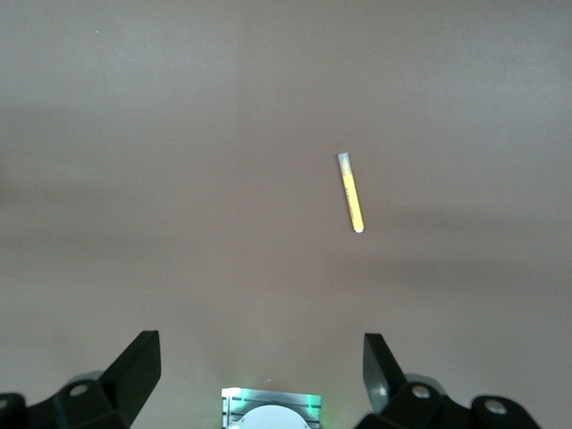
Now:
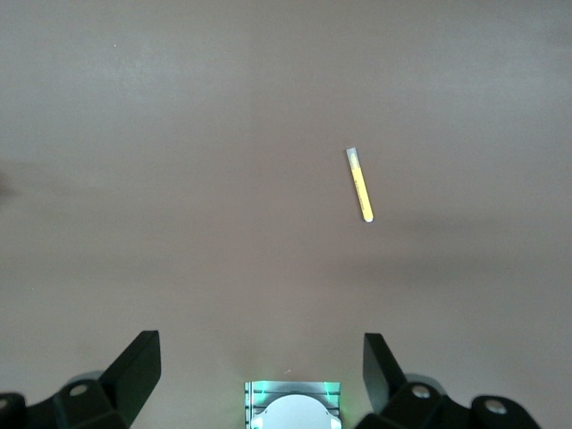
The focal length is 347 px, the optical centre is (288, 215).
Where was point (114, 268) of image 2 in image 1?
[93, 264]
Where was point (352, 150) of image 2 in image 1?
[344, 155]
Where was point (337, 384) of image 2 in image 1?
[318, 397]
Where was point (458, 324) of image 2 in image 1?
[449, 345]
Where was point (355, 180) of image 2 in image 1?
[346, 188]
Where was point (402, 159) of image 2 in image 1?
[398, 167]
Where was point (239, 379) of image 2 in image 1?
[217, 384]
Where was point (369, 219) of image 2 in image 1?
[359, 229]
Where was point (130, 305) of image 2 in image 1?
[108, 302]
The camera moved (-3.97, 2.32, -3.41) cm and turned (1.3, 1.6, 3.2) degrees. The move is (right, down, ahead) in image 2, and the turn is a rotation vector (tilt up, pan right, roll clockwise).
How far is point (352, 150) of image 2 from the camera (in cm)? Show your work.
In image 1: (344, 155)
Lens distortion: small
Corrected for the turn = (344, 155) rotated by (-1.3, -1.6, -3.2) degrees = (331, 161)
Disparity in x = 331 - 352 = -21 px
Pixels from centre = 331 - 288 = 43 px
Depth = (focal length * move right - pixels from centre * move ahead) / disparity = (347 * (-3.97) - 43 * (-3.41)) / (-21) = (-1377.59 - (-146.63)) / (-21) = -1230.96 / (-21) = 58.6 cm
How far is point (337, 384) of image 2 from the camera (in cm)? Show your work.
In image 1: (318, 397)
Lens distortion: small
Corrected for the turn = (318, 397) rotated by (-1.3, -1.6, -3.2) degrees = (319, 405)
Disparity in y = 405 - 384 = 21 px
Pixels from centre = 405 - 215 = 190 px
Depth = (focal length * move down - pixels from centre * move ahead) / disparity = (347 * 2.32 - 190 * (-3.41)) / 21 = (805.04 - (-647.9)) / 21 = 1452.94 / 21 = 69.2 cm
